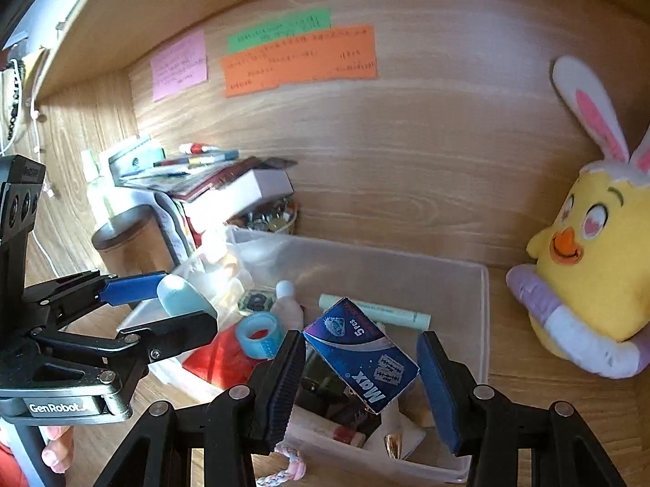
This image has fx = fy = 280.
Length of the small blue packet @ (375, 369) (longest side)? 4.8 centimetres
I'm trying to tell which is farther from the camera, the small blue packet @ (375, 369) or the tape roll @ (261, 348). the tape roll
Checking: how far is the tape roll @ (261, 348) from the small blue packet @ (375, 369)? 12.6 centimetres
